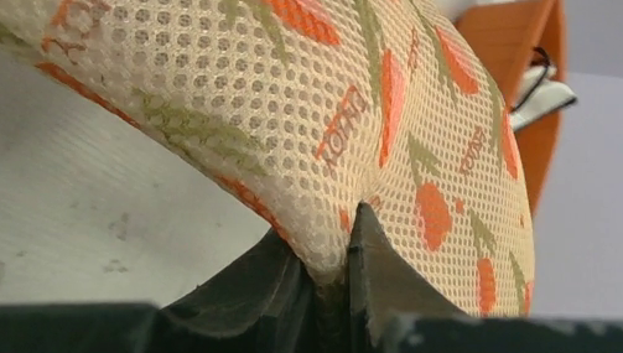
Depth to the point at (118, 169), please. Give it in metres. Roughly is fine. 0.27 metres
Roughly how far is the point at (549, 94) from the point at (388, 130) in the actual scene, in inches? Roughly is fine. 21 inches
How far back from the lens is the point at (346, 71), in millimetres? 120 millimetres
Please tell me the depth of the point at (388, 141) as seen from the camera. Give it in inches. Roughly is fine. 6 inches
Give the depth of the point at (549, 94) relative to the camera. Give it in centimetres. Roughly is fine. 60 centimetres
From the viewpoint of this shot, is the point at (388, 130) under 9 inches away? yes
